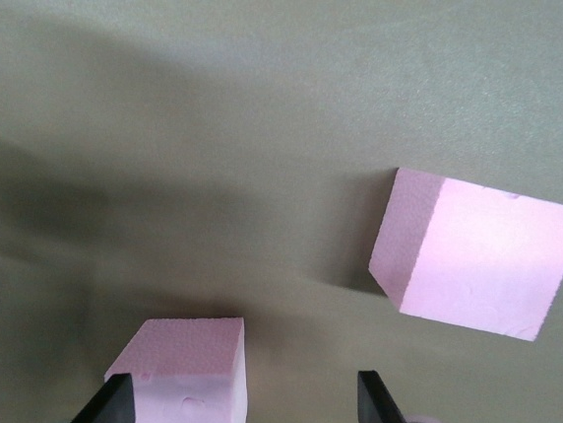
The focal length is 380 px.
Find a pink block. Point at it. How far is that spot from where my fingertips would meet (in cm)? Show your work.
Where the fingertips would meet: at (247, 377), depth ≈ 16.4 cm
Pink block: at (469, 255), depth ≈ 15.1 cm
Ahead = object depth − fingertip depth = 15.1 − 16.4 = -1.3 cm
Right of the fingertips ≈ 8.9 cm
Down from the fingertips ≈ -5.3 cm
Total distance = √(ahead² + right² + down²) = √((-1.3)² + 8.9² + (-5.3)²) = 10.4 cm
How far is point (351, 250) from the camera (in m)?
0.213
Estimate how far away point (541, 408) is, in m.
0.236
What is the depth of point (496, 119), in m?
0.194
